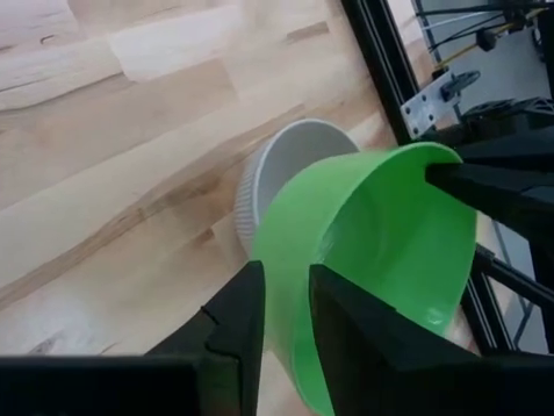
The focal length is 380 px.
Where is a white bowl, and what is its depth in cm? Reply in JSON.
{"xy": [310, 141], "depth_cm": 33.1}
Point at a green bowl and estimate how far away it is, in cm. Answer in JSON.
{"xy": [359, 219], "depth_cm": 19.7}
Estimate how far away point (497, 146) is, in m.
0.154
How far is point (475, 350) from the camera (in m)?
0.606
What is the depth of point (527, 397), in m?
0.036
